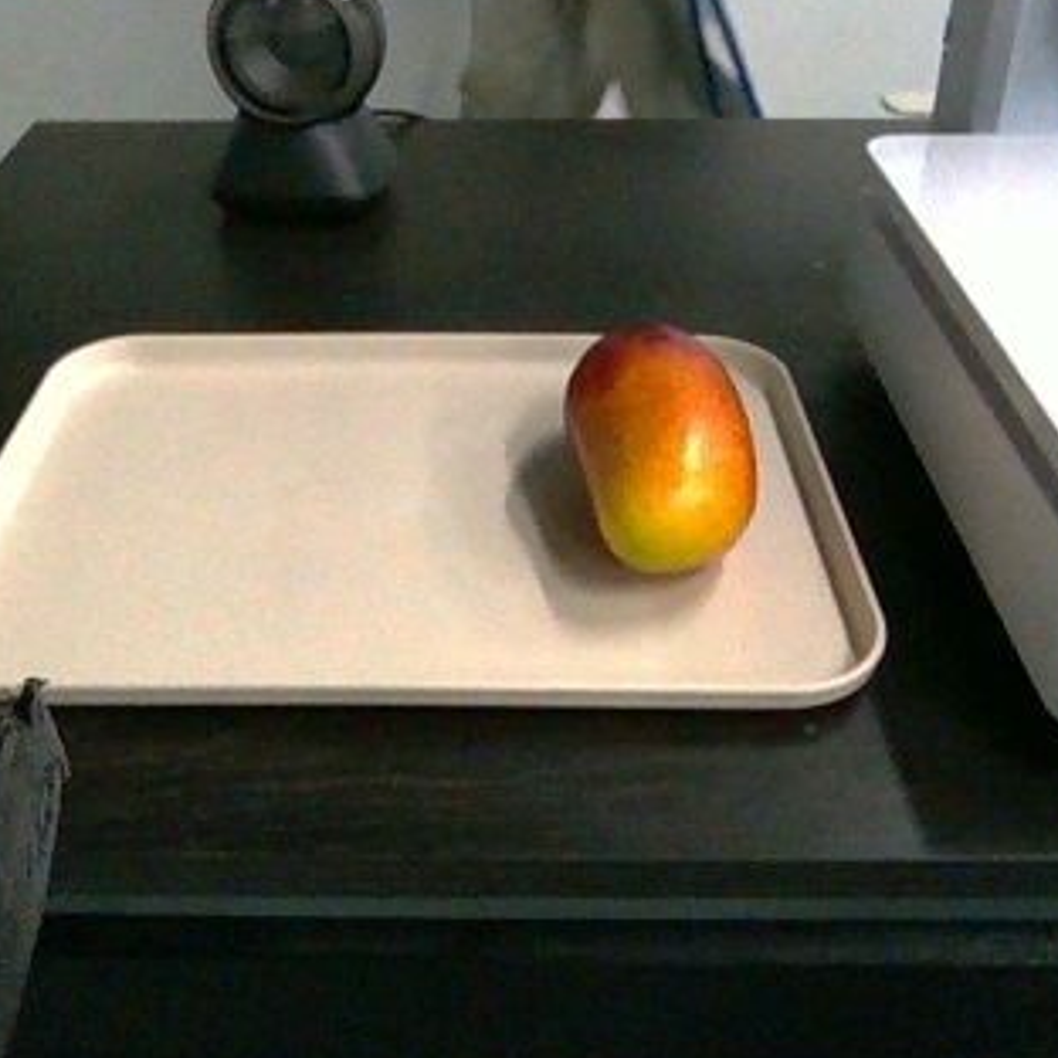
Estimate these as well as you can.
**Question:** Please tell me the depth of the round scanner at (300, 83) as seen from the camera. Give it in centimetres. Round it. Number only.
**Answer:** 71

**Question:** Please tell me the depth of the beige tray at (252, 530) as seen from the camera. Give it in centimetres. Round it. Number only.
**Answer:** 49

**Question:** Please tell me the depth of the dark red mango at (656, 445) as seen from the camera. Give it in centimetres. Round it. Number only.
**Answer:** 44

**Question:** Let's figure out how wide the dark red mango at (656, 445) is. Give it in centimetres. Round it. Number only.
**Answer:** 6

